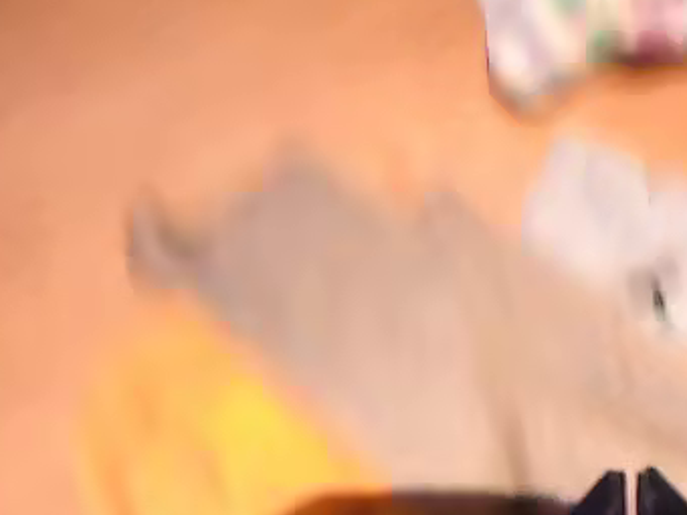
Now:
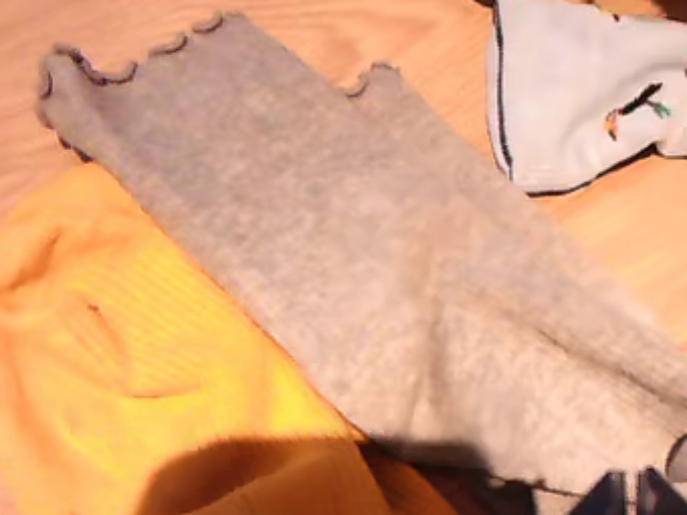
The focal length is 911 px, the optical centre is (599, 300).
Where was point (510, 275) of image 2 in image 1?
[576, 369]
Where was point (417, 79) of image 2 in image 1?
[470, 186]
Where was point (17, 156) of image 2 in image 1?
[110, 302]
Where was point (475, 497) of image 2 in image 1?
out of view
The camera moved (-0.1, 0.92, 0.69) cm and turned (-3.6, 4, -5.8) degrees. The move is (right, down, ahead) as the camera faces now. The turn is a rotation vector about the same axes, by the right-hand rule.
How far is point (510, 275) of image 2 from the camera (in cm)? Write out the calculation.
In image 1: (576, 369)
Lens distortion: small
Corrected for the turn = (576, 369) rotated by (3.6, -4, 5.8) degrees = (508, 306)
Shift in y = 306 − 275 = 31 px
Pixels from centre = 306 − 300 = 6 px
Depth = (focal length × move down − pixels from centre × move ahead) / shift = (911 × 0.92 − 6 × 0.69) / 31 = (838.12 − 4.14) / 31 = 833.98 / 31 = 26.9 cm
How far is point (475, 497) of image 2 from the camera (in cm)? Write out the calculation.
In image 1: out of view, so can't triangulate
Depth by eye ≈ 26.0 cm
